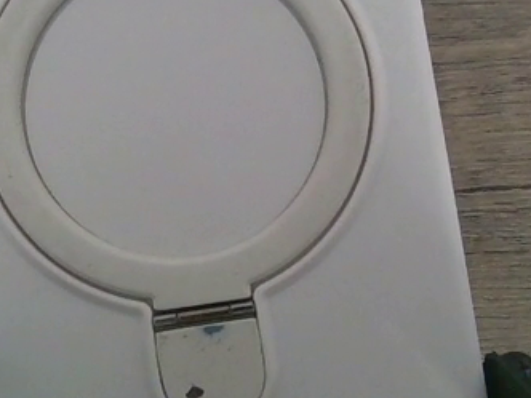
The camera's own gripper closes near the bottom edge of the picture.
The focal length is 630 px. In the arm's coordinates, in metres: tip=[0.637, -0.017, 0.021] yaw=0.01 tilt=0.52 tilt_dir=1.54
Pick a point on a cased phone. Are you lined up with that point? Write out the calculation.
Cased phone: at (211, 336)
Spot straight below the gripper: (224, 393)
Error right in the picture ≈ -0.002 m
Error up in the picture ≈ 0.010 m
Picture right, in the arm's axes = (cos(yaw), sin(yaw)) = (cos(0.01), sin(0.01)) = (1.000, 0.010)
Picture up, in the arm's axes = (-sin(yaw), cos(yaw)) = (-0.010, 1.000)
Move = error right * picture right + error up * picture up = -0.002 * (1.000, 0.010) + 0.010 * (-0.010, 1.000) = (-0.002, 0.010) m
Goal = tip + move = (0.637, -0.017) + (-0.002, 0.010) = (0.635, -0.007) m
Distance to move = sqrt((-0.002)^2 + 0.010^2) = 0.010 m
Lined up (within 0.02 m)? 0.010 < 0.02, so yes
